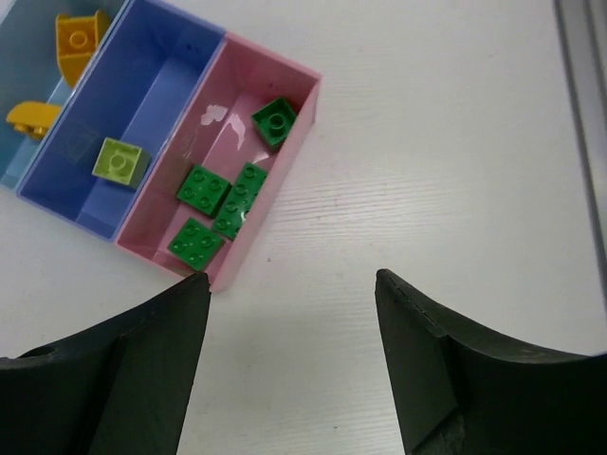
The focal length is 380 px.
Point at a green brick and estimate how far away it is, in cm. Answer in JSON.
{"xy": [194, 244], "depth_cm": 29.4}
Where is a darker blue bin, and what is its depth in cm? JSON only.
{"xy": [134, 94], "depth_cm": 31.3}
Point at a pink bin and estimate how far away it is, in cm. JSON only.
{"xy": [215, 136], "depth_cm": 32.2}
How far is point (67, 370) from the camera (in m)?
0.06
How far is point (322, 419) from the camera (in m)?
0.30
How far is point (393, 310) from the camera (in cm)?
11.9
